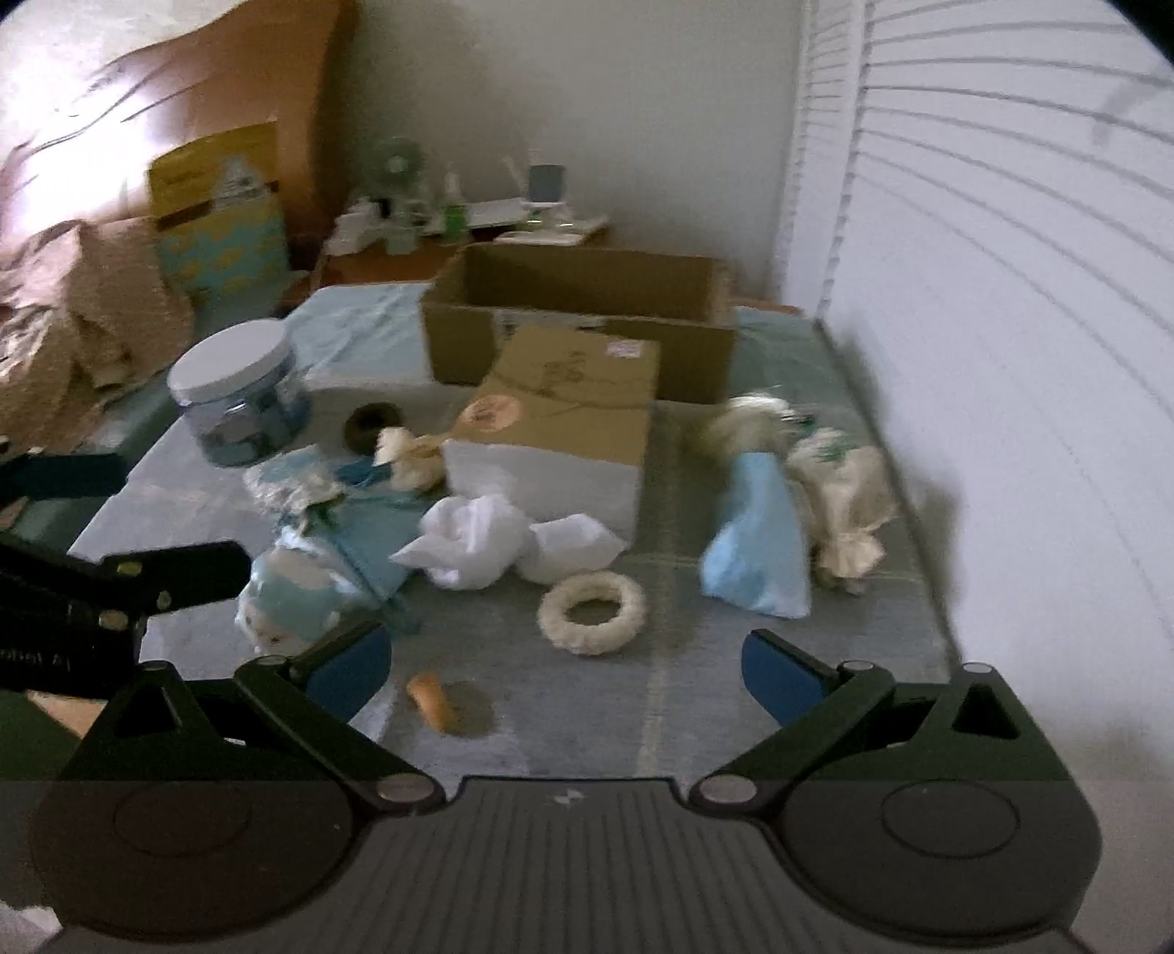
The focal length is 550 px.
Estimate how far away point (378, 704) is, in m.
0.216
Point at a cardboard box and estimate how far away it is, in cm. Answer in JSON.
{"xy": [491, 289], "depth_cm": 47.3}
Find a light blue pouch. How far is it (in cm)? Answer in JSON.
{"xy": [756, 561], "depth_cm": 23.7}
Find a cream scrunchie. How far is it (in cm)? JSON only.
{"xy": [588, 641], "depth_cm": 23.1}
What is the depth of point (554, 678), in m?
0.228
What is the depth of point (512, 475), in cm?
25.8
